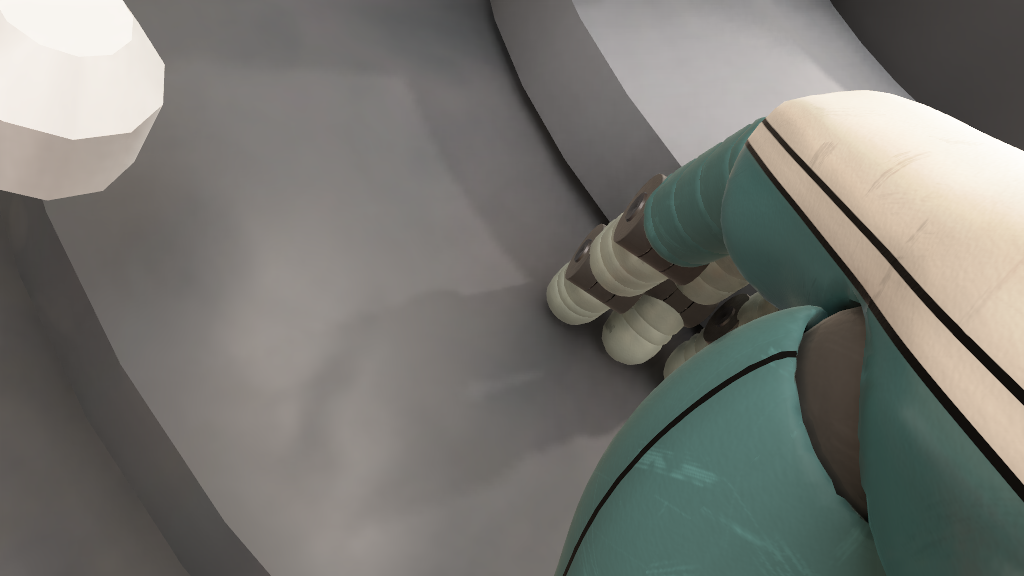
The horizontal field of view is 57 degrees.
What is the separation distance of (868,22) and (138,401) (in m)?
0.217

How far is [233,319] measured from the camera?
7.78 inches

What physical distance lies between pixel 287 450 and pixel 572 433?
0.062m

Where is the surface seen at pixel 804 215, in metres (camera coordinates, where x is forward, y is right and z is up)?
(0.106, 0.033, 0.008)

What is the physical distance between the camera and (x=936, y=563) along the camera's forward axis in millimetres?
68

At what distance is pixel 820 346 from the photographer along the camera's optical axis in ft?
0.291

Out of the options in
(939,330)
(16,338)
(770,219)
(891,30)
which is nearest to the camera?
(939,330)

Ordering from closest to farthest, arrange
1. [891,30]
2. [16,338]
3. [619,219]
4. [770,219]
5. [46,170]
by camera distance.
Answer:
1. [770,219]
2. [46,170]
3. [619,219]
4. [16,338]
5. [891,30]

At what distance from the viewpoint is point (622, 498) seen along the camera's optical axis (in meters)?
0.096

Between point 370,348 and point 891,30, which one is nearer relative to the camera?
point 370,348

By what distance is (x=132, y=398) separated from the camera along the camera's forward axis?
0.648 feet

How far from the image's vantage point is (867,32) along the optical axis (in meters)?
0.270

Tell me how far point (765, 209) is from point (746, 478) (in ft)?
0.133

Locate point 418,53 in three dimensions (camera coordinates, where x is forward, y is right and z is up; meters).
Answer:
(0.246, -0.024, 0.061)

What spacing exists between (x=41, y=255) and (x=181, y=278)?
3.7cm

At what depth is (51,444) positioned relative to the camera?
0.680ft

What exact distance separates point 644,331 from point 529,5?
0.095m

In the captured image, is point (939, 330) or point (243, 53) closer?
point (939, 330)

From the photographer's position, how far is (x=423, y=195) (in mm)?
223

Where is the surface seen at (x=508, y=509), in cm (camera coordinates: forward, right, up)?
(19.4, -0.1, -4.5)

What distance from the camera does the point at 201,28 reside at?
0.722 ft

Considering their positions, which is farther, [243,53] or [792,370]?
[243,53]

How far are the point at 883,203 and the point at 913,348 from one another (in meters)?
0.023
